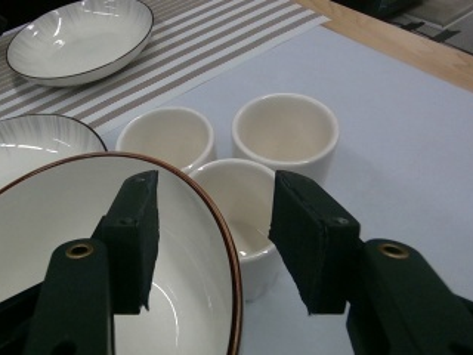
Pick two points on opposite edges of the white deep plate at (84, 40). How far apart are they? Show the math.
Physical size ≈ 17.5 cm
Edges: (10, 66), (152, 18)
Size in pixels = √((152 − 10)² + (66 − 18)²) = 150 px
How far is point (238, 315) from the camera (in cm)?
7.9
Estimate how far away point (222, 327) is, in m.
0.116
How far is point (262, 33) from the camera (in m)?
0.385
